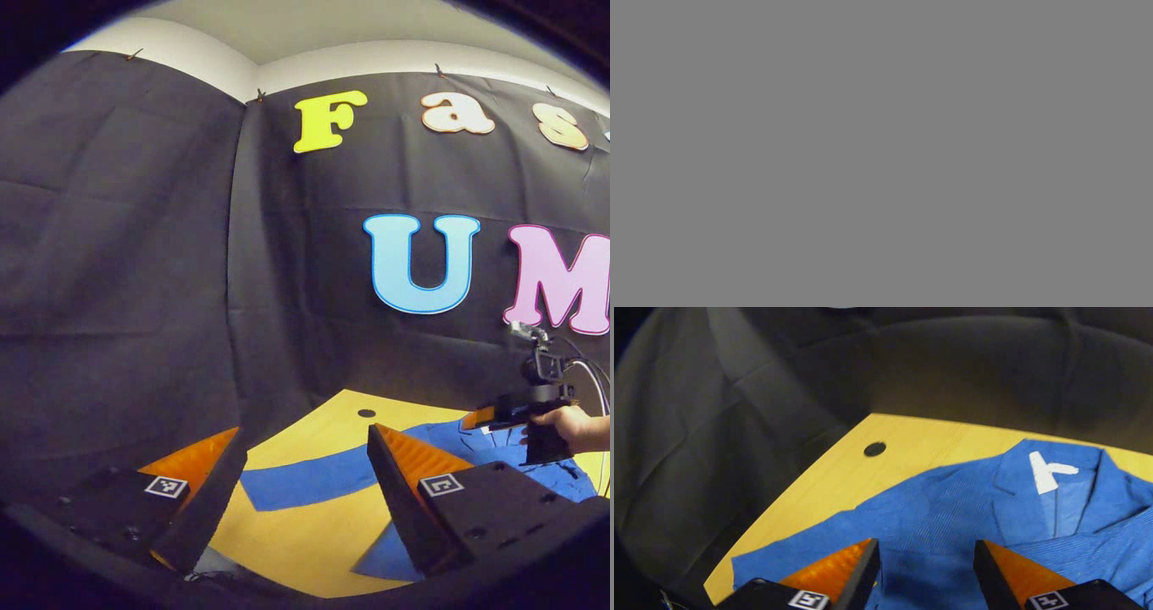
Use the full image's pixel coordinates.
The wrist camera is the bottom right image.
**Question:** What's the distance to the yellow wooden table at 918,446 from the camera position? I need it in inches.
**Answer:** 16.5 in.

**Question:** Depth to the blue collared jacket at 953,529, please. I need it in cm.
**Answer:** 23.4 cm.

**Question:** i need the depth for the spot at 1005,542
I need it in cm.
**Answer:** 19.4 cm.

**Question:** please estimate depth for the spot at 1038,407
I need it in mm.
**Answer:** 304 mm.

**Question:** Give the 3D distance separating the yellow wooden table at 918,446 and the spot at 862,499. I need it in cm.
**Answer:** 15.8 cm.

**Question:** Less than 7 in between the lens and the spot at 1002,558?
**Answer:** Yes.

